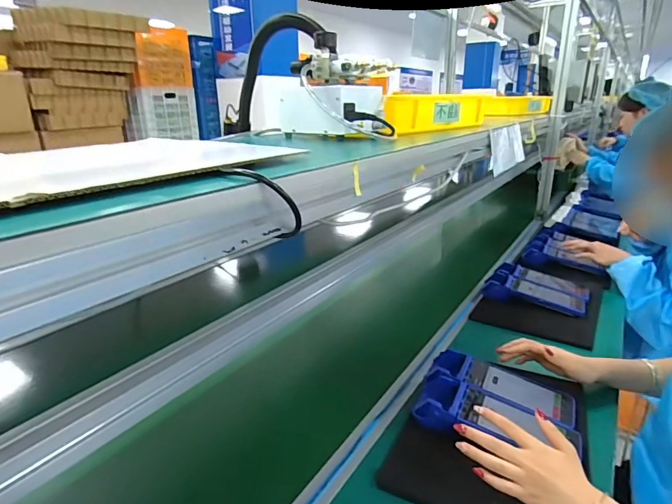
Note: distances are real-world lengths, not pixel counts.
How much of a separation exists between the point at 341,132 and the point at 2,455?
23.75 inches

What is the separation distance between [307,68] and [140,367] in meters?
0.516

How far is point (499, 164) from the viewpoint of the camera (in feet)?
3.387

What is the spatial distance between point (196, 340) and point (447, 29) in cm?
151.3

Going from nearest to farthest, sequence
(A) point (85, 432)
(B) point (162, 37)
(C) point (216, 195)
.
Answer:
(C) point (216, 195) → (A) point (85, 432) → (B) point (162, 37)

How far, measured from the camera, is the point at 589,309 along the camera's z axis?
3.190 ft

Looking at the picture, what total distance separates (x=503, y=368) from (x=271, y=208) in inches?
21.25

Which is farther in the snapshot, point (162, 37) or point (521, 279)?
point (162, 37)

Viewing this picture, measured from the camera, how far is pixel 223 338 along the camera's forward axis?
54.1 cm

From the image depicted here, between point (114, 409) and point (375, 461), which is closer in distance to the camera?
point (114, 409)

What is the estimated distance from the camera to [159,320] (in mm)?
836

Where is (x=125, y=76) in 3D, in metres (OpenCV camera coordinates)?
(-1.132, -0.947, 2.232)

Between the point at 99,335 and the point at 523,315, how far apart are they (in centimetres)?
87.4

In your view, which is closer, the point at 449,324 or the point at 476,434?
the point at 476,434

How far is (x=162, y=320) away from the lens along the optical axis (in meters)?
0.840

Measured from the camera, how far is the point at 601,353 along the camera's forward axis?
0.832 metres

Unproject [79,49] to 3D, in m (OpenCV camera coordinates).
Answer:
(-1.184, -0.934, 1.913)

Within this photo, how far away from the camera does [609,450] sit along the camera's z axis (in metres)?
0.611

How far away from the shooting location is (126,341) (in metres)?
0.780

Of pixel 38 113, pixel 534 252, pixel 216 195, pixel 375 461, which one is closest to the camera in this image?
pixel 216 195

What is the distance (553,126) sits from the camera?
1.549 meters

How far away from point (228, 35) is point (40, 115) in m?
1.124

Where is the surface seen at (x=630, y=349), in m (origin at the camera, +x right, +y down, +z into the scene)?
(0.811, 0.269, 1.150)
